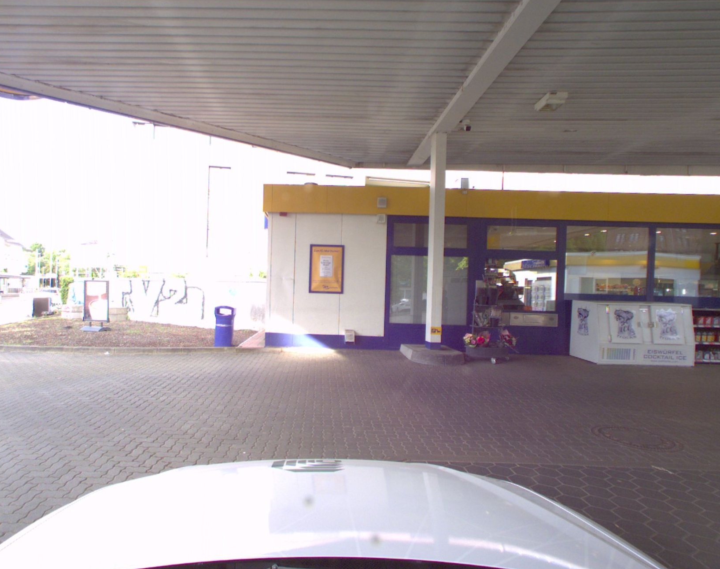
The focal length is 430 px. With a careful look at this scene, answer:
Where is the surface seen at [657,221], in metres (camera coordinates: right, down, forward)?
(6.22, -1.30, 10.16)

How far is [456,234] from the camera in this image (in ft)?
32.1

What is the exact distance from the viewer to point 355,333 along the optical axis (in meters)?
9.36

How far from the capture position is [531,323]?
9838 millimetres

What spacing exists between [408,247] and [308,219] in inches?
89.2

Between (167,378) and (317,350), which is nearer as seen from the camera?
(167,378)

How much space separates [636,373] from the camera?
8.29 meters

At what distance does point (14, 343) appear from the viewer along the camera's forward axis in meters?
9.54

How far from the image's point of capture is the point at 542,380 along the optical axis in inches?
286

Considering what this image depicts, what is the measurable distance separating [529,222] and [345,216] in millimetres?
3957

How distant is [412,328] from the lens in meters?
9.54

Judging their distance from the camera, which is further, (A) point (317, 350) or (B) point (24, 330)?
(B) point (24, 330)

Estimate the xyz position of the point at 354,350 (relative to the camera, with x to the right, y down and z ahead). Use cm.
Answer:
(-18, 142, 930)

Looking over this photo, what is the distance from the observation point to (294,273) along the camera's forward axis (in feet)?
30.4

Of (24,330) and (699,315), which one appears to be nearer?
(699,315)

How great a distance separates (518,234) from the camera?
1087 cm

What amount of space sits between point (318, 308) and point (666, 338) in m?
6.75

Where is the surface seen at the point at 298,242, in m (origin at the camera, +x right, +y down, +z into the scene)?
(-1.40, -0.91, 9.30)

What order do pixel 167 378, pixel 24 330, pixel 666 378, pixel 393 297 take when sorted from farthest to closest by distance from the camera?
pixel 24 330 → pixel 393 297 → pixel 666 378 → pixel 167 378

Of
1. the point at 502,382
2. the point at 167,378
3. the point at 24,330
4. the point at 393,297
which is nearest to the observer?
the point at 167,378

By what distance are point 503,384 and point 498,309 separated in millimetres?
2860

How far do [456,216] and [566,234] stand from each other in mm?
3896

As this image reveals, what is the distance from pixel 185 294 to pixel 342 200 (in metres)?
9.20
